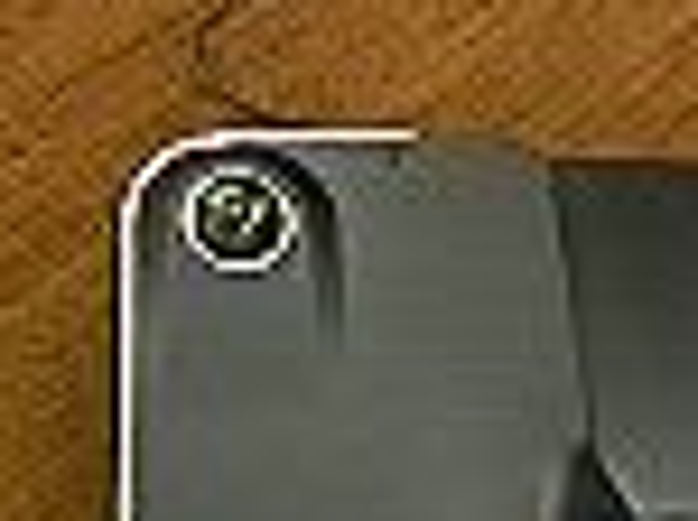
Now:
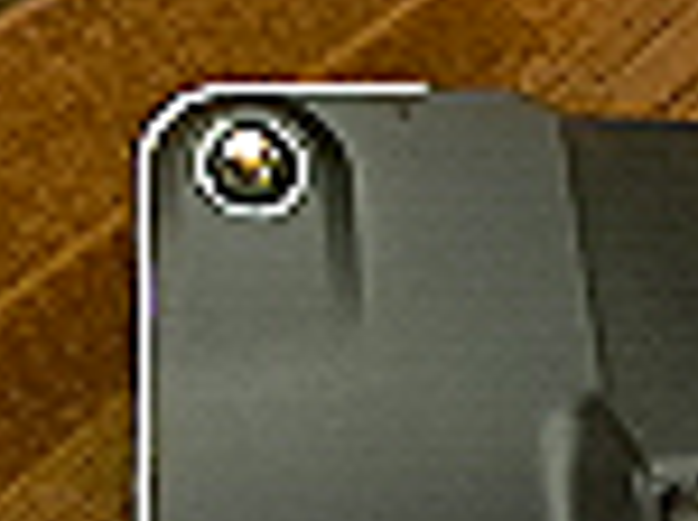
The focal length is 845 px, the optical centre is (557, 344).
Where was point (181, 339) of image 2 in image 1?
[164, 396]
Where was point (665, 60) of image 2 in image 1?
[658, 92]
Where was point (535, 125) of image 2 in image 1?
[525, 171]
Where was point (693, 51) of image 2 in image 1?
[686, 82]
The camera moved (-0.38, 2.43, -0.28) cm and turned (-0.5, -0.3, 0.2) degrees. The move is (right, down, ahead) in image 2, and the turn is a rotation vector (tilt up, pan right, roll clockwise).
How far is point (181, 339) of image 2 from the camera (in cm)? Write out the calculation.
In image 1: (164, 396)
Lens distortion: small
Without the rotation = (164, 396) rotated by (0.5, 0.3, -0.2) degrees = (170, 390)
Disparity in y = 390 - 339 = 51 px
Pixels from centre = 390 - 344 = 46 px
Depth = (focal length * move down - pixels from centre * move ahead) / disparity = (845 * 2.43 - 46 * (-0.28)) / 51 = (2053.35 - (-12.88)) / 51 = 2066.23 / 51 = 40.5 cm
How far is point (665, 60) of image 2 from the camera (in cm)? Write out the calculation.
In image 1: (658, 92)
Lens distortion: small
Without the rotation = (658, 92) rotated by (0.5, 0.3, -0.2) degrees = (662, 83)
Disparity in y = 83 - 60 = 23 px
Pixels from centre = 83 - 344 = -261 px
Depth = (focal length * move down - pixels from centre * move ahead) / disparity = (845 * 2.43 - (-261) * (-0.28)) / 23 = (2053.35 - 73.08) / 23 = 1980.27 / 23 = 86.1 cm
